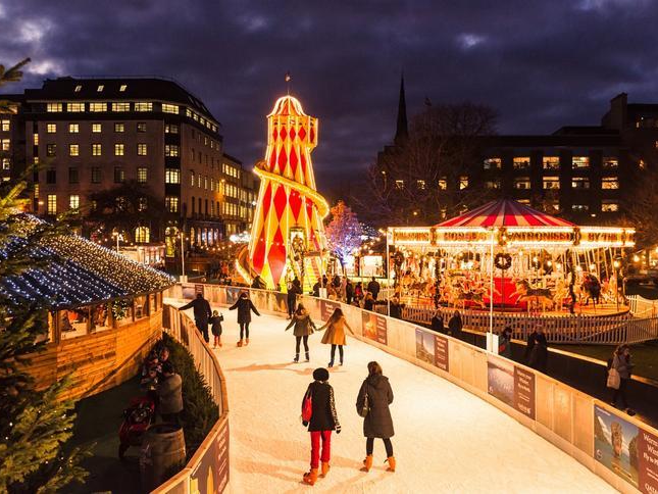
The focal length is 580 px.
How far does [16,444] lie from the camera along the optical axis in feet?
12.5

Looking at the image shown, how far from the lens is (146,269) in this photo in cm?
1636

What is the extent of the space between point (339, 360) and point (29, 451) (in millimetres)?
11362

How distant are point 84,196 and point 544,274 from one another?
48764mm

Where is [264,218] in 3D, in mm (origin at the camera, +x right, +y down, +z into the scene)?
(-3280, -1432, 29695)

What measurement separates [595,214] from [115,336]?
63.5 m

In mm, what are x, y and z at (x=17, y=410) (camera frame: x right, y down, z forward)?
(-2234, 1176, 4174)

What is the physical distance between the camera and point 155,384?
1030cm

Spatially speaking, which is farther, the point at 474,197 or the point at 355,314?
the point at 474,197

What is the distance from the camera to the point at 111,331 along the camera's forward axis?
42.7 ft

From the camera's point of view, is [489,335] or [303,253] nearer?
[489,335]

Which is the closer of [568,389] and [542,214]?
[568,389]

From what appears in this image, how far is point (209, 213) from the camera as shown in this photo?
7084cm

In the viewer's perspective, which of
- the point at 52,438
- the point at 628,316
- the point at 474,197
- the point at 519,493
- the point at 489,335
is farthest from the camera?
the point at 474,197

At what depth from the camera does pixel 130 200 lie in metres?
52.1

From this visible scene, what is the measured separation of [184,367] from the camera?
12898 millimetres

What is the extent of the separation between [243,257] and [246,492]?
79.6ft

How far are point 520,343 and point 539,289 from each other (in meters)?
6.48

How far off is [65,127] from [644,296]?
55194mm

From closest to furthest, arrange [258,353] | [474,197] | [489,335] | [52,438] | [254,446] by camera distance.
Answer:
[52,438]
[254,446]
[489,335]
[258,353]
[474,197]

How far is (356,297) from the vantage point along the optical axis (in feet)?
84.1

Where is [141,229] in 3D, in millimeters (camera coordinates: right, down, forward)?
(-18464, -1756, 57201)

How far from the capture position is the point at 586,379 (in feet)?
43.2
